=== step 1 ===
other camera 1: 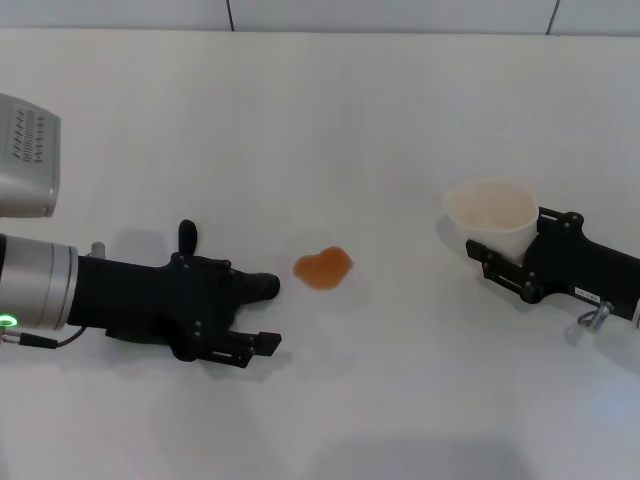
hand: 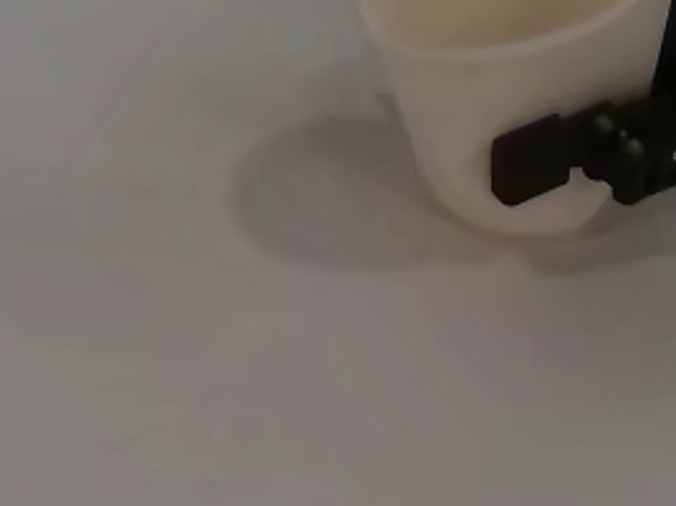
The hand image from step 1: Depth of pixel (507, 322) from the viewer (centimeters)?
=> 37.3
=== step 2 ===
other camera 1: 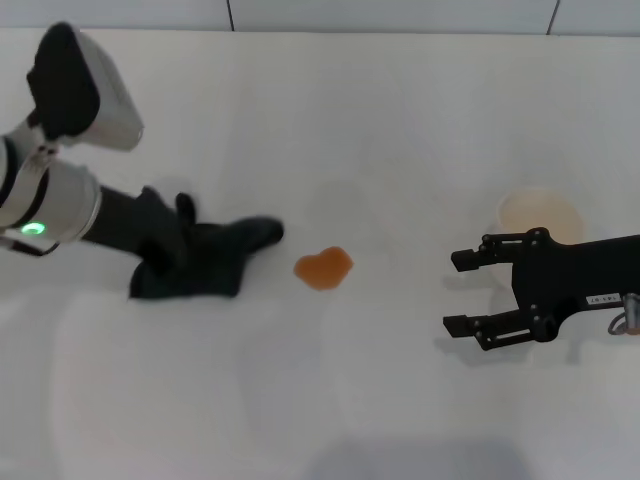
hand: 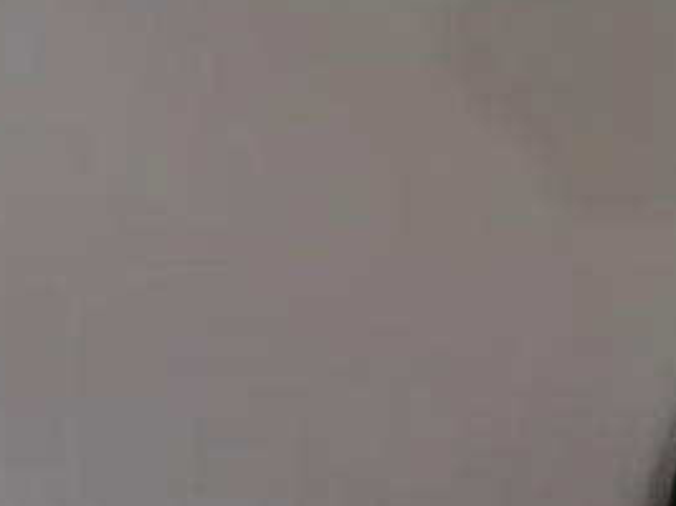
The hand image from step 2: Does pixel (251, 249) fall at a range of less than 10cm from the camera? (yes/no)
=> No
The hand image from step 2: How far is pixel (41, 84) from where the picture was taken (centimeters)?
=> 29.4
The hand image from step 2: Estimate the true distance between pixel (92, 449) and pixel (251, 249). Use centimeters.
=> 4.3
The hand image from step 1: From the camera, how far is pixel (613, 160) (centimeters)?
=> 35.6
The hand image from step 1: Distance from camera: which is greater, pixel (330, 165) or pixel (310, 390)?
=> pixel (330, 165)
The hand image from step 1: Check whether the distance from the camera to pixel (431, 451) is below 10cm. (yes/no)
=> No
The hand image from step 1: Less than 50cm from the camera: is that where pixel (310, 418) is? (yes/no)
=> Yes
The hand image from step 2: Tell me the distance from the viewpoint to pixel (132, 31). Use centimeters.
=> 29.9
